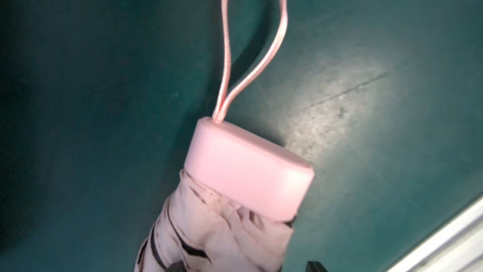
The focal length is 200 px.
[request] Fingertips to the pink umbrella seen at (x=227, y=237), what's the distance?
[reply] 20 mm
